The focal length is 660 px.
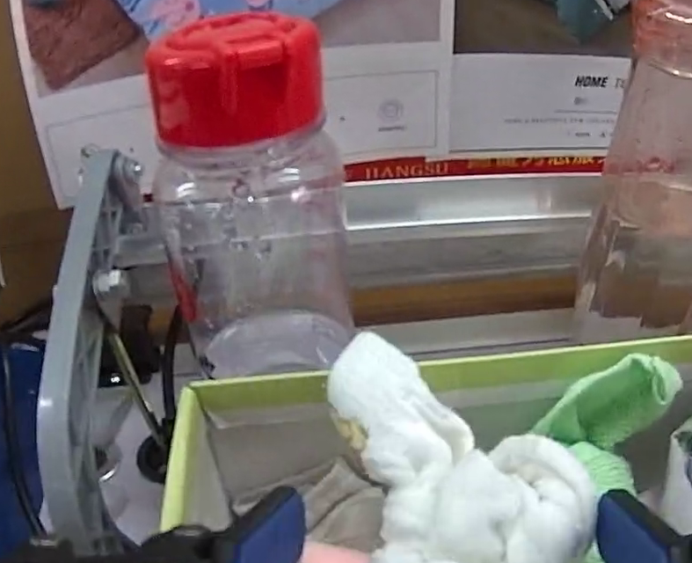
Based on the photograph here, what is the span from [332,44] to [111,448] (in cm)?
21.5

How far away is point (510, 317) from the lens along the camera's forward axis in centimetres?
32.3

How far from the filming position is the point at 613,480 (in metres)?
0.196

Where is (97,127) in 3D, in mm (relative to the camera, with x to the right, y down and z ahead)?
(-122, -75, 297)

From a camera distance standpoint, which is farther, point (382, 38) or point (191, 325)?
point (382, 38)

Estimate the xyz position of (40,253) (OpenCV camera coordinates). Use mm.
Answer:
(-184, -20, 363)

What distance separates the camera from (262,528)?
117mm

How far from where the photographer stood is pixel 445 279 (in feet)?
1.001

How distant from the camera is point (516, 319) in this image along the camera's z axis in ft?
1.057

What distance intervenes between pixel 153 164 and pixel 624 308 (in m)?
0.227

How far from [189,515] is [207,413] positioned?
0.137 feet

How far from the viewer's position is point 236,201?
0.661 feet

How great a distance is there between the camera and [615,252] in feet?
0.812

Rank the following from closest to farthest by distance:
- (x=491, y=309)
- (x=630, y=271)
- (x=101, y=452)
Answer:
(x=630, y=271), (x=101, y=452), (x=491, y=309)

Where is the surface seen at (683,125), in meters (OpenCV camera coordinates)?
(0.120, -0.060, 0.211)

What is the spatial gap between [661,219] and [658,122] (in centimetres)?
3.9

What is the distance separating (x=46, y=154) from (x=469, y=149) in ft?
0.707

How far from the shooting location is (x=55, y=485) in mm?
175

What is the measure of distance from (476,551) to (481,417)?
0.296ft

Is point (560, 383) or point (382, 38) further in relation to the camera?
point (382, 38)

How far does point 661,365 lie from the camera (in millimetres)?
196

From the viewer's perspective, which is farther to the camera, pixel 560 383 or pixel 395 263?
pixel 395 263

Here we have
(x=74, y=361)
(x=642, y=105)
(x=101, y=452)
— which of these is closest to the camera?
(x=74, y=361)
